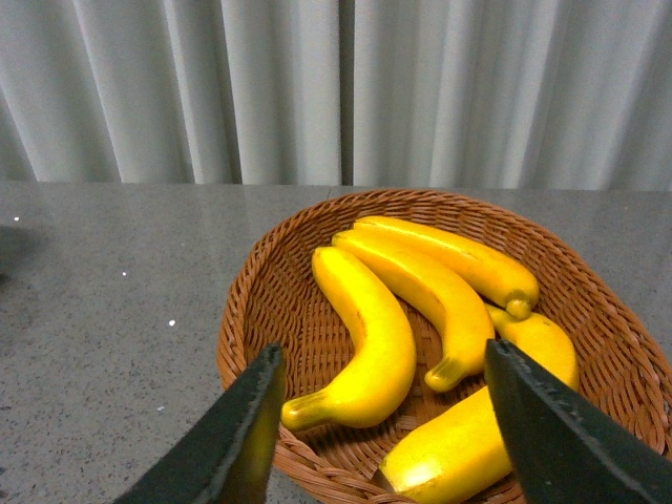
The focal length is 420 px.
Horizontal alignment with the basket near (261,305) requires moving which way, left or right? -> Left
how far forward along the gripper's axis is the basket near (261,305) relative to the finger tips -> 17.2 centimeters
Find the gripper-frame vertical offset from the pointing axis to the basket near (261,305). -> Down by 11.4 centimeters
